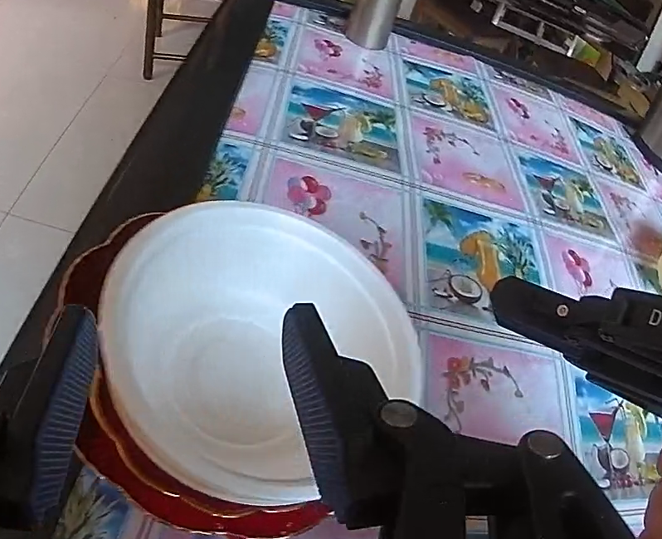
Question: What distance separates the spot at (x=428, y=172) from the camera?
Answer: Its depth is about 51.0 centimetres.

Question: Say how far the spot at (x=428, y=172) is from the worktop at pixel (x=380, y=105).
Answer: Around 11.4 centimetres, point to point.

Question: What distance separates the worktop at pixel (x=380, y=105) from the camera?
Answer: Roughly 56.9 centimetres from the viewpoint.

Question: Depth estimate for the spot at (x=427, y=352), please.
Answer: I'd estimate 37.1 centimetres.

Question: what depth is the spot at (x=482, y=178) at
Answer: 53.4 centimetres or so.

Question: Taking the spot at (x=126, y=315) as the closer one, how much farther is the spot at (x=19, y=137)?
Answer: It's 117.8 centimetres farther away.

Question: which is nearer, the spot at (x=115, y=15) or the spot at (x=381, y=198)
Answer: The spot at (x=381, y=198).

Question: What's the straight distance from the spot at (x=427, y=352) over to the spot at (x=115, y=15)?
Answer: About 231.8 centimetres.

